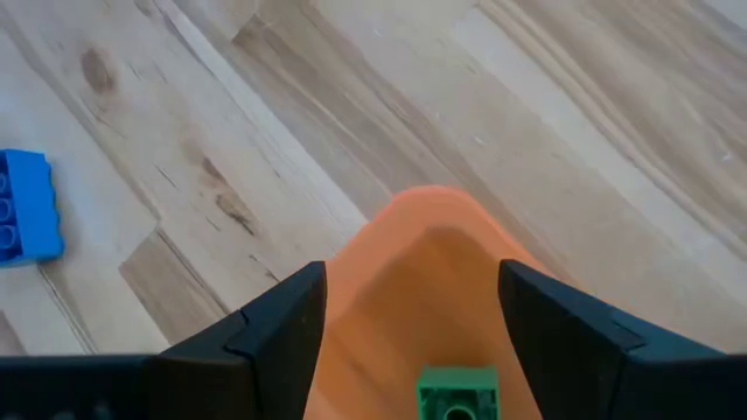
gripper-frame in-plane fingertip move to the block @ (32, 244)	Left 207 mm, down 36 mm.
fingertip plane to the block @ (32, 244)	96 mm.
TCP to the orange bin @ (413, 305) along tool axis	55 mm.
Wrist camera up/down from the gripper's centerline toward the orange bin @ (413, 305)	Down.
